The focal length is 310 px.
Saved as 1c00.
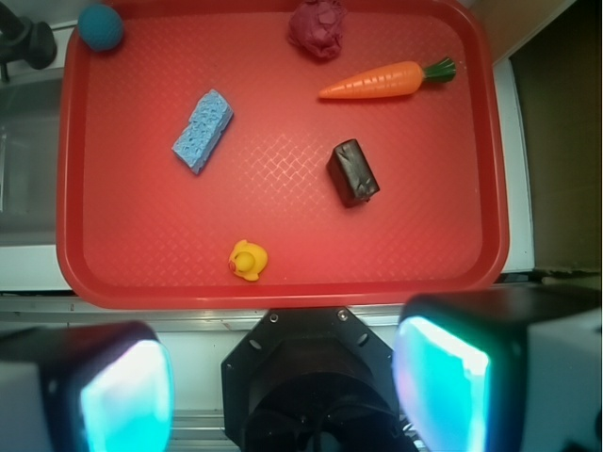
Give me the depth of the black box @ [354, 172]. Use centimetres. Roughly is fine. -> 24 cm
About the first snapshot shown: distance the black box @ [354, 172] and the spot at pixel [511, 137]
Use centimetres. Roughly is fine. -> 18 cm
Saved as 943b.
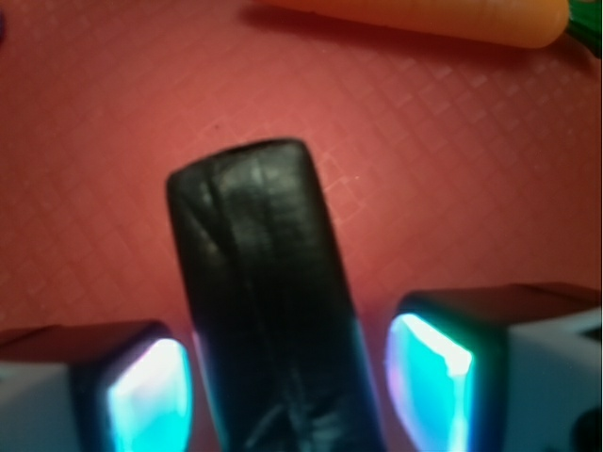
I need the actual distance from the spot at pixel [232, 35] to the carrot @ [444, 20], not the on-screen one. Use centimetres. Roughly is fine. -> 6 cm
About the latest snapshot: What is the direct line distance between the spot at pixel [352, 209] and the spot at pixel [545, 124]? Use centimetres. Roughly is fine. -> 7 cm
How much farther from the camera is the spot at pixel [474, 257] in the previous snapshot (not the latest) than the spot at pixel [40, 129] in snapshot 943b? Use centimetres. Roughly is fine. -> 20 cm
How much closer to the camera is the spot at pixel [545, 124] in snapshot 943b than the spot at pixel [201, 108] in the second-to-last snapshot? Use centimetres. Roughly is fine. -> 16 cm
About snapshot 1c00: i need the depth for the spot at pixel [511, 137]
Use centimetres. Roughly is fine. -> 29 cm
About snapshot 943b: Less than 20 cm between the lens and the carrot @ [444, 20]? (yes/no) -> Yes
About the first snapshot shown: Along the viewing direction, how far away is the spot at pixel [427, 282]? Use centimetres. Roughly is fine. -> 28 cm
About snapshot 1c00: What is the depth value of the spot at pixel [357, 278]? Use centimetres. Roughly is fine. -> 28 cm
